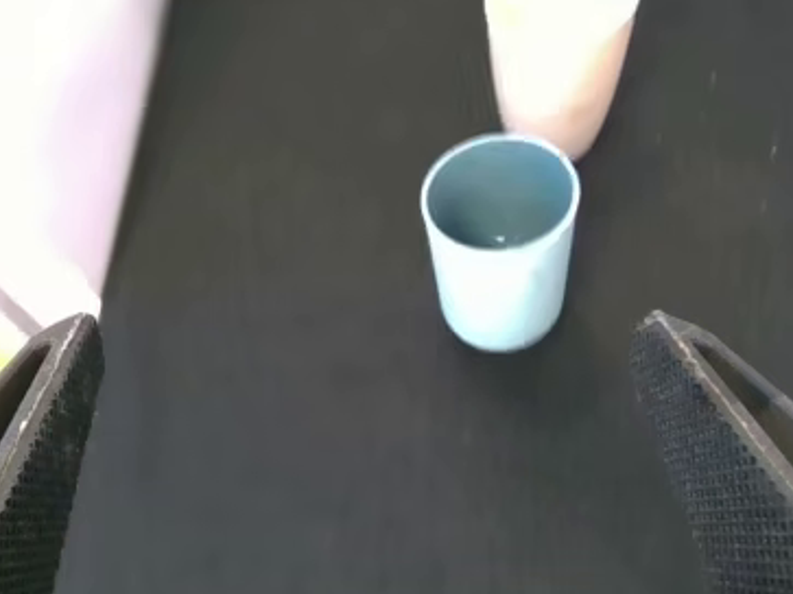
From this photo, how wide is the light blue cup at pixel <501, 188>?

63 mm.

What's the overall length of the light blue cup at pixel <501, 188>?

112 mm.

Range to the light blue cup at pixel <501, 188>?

362 mm.

